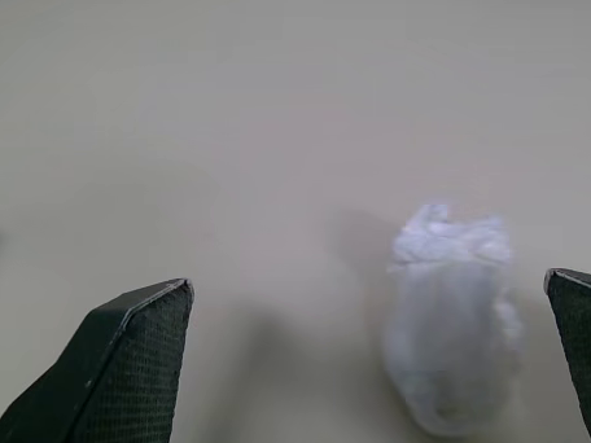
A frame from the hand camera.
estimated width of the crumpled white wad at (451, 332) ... 0.032 m
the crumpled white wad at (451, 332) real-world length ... 0.049 m
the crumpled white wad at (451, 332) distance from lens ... 0.113 m
